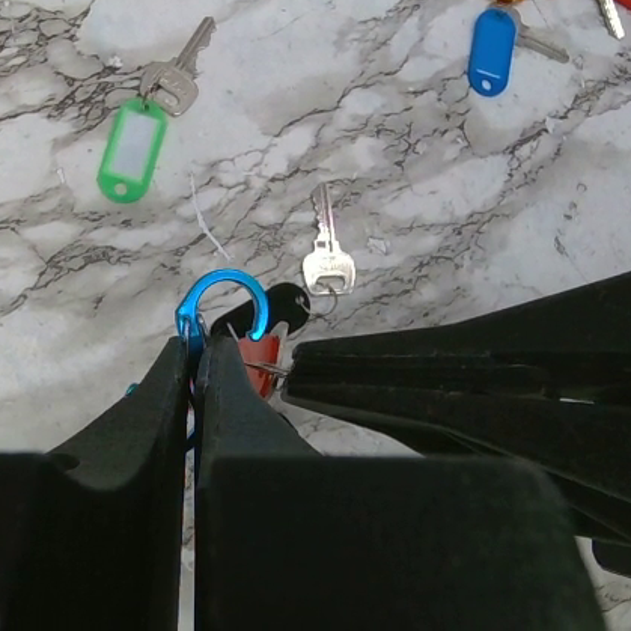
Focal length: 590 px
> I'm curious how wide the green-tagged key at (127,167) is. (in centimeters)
~2.3cm
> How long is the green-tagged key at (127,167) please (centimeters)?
~4.7cm
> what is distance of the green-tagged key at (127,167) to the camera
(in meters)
~0.258m
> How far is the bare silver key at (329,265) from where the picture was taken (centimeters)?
~27.0cm
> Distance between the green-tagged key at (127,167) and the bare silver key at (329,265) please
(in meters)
~0.100m
